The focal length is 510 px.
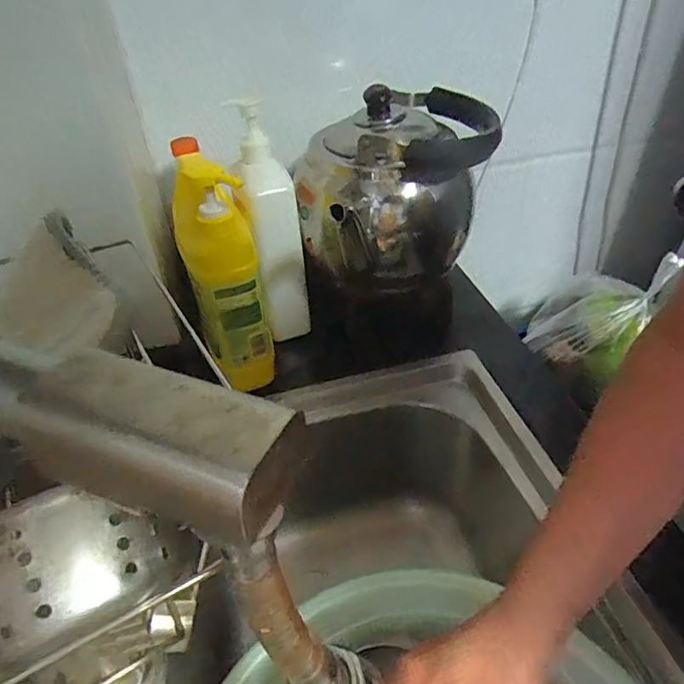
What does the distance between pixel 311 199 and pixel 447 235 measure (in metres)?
0.15

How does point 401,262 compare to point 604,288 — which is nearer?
point 401,262

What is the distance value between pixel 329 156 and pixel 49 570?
0.47m

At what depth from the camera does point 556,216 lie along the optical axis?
868mm

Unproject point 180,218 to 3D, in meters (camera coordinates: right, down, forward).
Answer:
(-0.139, -0.106, 0.441)

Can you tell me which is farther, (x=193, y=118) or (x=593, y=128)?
(x=593, y=128)

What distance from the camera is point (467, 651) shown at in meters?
0.28

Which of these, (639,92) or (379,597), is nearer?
(379,597)

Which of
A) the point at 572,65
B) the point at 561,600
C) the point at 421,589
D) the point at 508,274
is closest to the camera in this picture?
the point at 561,600

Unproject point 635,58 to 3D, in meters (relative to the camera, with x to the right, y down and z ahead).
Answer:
(0.390, -0.377, 0.682)

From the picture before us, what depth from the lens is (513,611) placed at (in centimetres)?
28.8

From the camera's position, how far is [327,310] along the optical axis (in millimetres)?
613

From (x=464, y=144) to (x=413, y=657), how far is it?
425mm

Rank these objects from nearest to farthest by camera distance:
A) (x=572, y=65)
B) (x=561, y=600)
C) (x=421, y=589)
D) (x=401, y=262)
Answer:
(x=561, y=600) < (x=421, y=589) < (x=401, y=262) < (x=572, y=65)

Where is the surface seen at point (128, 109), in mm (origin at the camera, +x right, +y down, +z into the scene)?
(-219, -238, 525)

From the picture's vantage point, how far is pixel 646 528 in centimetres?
31.1

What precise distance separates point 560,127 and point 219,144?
499 millimetres

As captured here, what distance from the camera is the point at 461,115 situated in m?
0.57

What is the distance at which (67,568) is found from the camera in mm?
152

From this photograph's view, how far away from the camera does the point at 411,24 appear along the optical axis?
71.3 cm

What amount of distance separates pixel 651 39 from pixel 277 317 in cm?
61.2

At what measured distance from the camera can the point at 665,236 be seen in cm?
101.4
